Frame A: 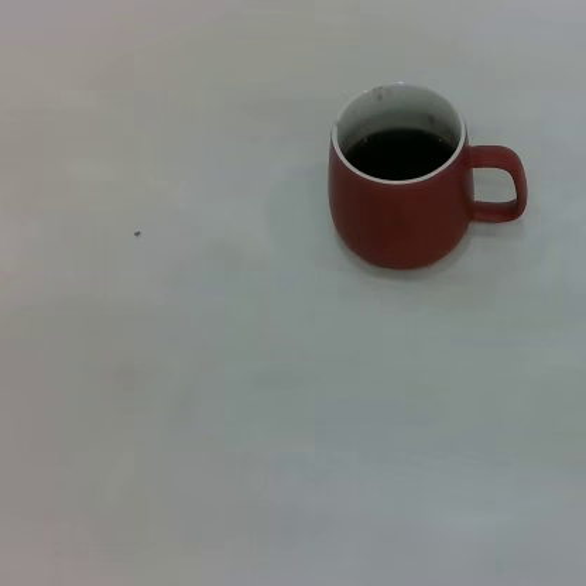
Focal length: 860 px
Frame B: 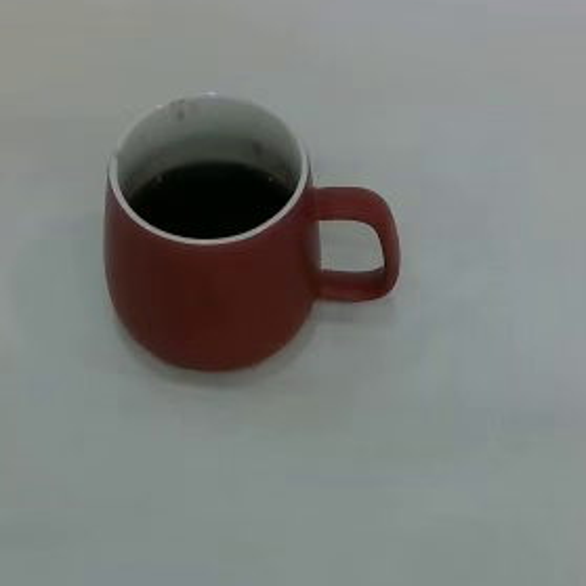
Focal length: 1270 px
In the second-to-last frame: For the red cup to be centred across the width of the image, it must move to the left.
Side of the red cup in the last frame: left.
